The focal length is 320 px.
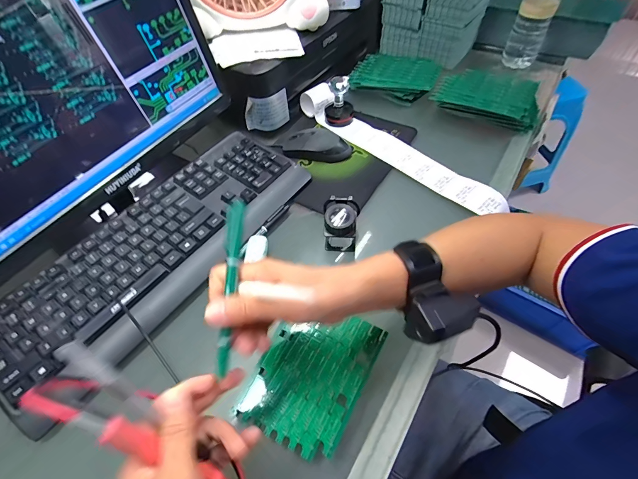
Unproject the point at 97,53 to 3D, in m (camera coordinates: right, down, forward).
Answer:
(-0.256, -0.215, 0.374)

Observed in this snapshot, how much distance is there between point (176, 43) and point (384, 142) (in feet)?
1.128

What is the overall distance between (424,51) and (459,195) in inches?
16.62

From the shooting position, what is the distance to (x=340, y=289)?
0.261 metres

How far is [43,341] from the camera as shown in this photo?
0.348 meters

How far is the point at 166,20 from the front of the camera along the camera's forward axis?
42.8 cm

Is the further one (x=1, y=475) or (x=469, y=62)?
(x=469, y=62)

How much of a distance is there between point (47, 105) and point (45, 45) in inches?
2.35

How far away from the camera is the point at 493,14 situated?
0.687 meters

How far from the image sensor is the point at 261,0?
0.518 m

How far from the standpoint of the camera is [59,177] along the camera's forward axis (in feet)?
1.937

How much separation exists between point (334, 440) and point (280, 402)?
0.061 m

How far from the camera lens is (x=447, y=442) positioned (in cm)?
46.8

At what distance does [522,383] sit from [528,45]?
1141 millimetres

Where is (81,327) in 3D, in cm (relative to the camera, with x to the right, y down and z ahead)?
(-26.1, 9.7, 35.6)

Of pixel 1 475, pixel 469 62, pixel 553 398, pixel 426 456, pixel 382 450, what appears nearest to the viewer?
pixel 382 450

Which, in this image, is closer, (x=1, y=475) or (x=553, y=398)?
(x=1, y=475)

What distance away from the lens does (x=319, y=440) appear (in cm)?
29.2

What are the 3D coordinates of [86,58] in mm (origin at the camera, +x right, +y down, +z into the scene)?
(-265, -206, 368)

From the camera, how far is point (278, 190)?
485mm

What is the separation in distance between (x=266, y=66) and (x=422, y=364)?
47.7 centimetres

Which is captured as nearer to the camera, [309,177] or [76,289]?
[76,289]

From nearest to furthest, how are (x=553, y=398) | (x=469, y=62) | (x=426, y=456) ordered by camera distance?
(x=426, y=456), (x=469, y=62), (x=553, y=398)
